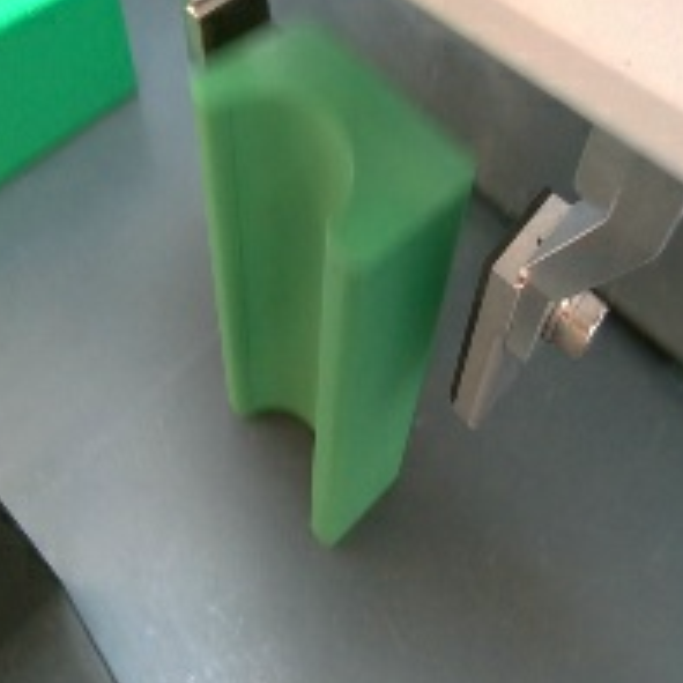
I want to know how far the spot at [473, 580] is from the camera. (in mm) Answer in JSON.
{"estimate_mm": 176}
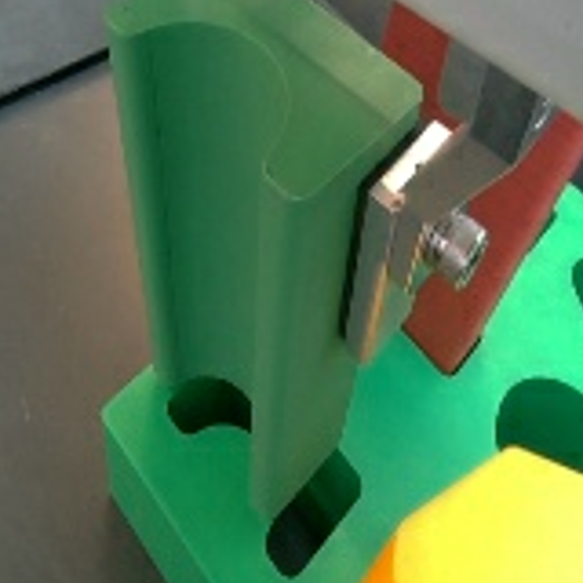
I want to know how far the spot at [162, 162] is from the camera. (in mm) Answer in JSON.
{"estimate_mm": 147}
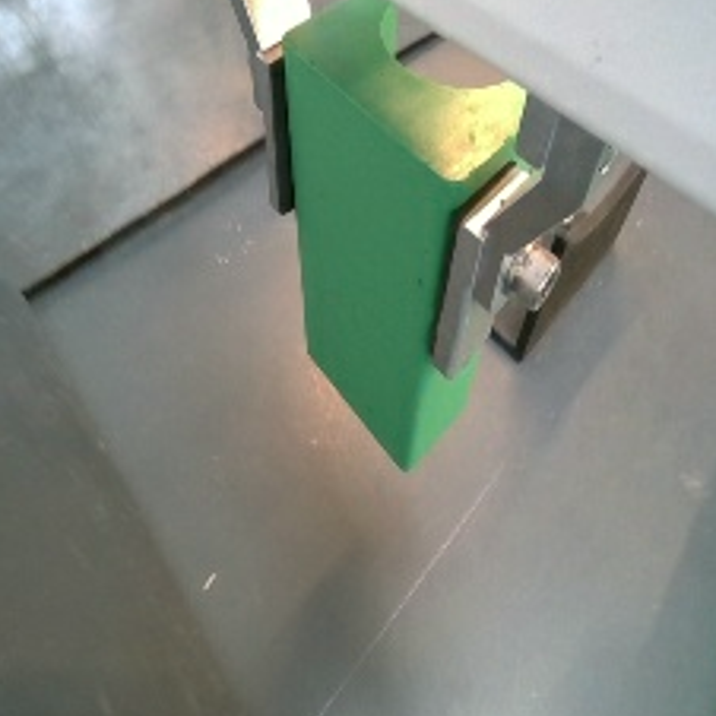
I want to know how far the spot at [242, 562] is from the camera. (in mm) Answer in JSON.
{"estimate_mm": 236}
